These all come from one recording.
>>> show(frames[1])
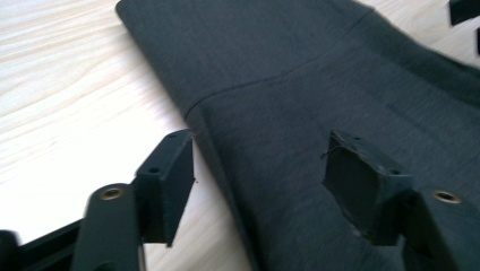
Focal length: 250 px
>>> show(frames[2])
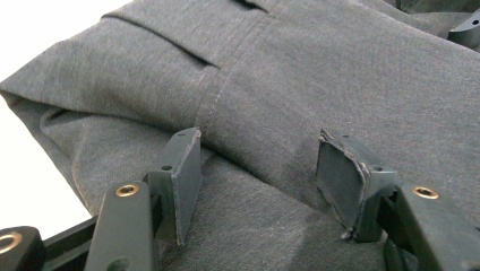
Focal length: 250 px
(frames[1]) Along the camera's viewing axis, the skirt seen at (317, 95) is 18 centimeters out.
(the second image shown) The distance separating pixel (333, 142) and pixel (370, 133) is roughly 7 centimeters.
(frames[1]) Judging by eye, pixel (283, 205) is 11 centimeters from the camera.
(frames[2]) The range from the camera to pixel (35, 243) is 6 centimeters.
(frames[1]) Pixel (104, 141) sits 15 centimeters from the camera.
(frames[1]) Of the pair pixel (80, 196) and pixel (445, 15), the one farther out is pixel (445, 15).
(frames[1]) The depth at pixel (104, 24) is 21 centimeters.
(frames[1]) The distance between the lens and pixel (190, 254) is 13 centimeters.
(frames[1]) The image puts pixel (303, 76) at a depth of 19 centimeters.
